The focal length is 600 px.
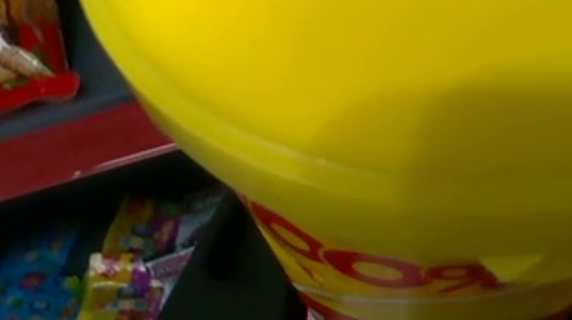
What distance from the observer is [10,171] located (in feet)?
1.372

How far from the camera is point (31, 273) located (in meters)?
0.874

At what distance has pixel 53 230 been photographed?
0.909 metres

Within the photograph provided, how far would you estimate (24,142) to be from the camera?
40.9cm

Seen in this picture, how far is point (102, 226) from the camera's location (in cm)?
88.7

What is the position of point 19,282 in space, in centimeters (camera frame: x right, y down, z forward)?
(-35.2, 16.3, 87.2)

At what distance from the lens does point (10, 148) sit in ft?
1.353

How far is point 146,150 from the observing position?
1.283ft

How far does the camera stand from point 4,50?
0.409m

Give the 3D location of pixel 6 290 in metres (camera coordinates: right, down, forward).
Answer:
(-0.369, 0.173, 0.874)

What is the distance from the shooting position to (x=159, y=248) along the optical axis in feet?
2.706

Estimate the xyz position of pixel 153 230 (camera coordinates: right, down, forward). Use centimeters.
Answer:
(-17.5, 9.4, 85.4)
